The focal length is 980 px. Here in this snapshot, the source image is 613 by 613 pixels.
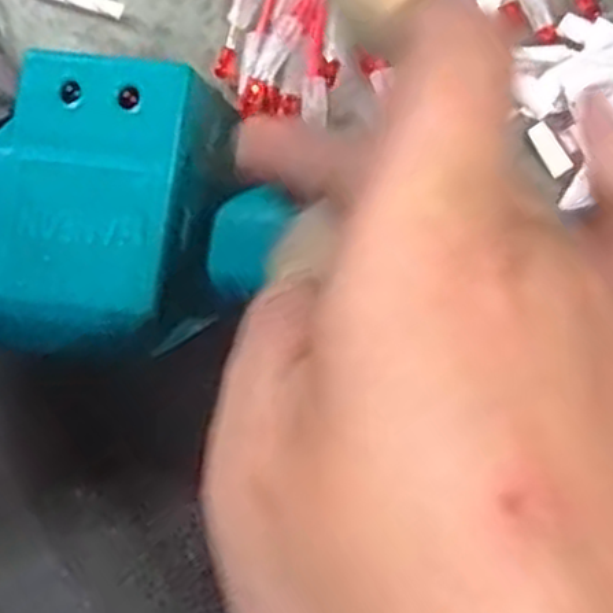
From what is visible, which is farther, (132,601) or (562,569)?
(132,601)

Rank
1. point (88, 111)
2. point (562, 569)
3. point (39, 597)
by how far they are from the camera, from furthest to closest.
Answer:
point (39, 597)
point (88, 111)
point (562, 569)

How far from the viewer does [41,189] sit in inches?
8.77

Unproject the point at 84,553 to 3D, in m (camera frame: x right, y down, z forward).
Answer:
(-0.057, 0.063, 0.263)

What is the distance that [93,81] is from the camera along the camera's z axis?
222mm

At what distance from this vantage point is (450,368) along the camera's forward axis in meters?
0.13

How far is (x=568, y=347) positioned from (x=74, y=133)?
0.13m

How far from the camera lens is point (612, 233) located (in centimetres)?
18.8

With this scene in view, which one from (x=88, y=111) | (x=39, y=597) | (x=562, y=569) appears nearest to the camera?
(x=562, y=569)

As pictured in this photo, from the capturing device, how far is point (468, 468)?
0.12 metres

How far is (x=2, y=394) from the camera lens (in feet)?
0.89

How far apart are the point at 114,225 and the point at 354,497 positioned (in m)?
0.11

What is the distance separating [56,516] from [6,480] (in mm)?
16

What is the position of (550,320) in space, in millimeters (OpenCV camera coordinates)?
(34, 2, 137)

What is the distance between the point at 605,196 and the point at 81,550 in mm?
161

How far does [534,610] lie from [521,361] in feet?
0.10

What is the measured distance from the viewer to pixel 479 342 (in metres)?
0.13

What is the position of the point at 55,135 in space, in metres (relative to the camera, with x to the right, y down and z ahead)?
(-0.056, -0.039, 0.223)

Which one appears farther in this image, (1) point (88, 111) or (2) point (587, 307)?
(1) point (88, 111)

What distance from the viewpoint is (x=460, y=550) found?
123 millimetres

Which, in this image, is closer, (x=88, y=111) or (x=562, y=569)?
(x=562, y=569)

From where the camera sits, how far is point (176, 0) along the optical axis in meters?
0.29
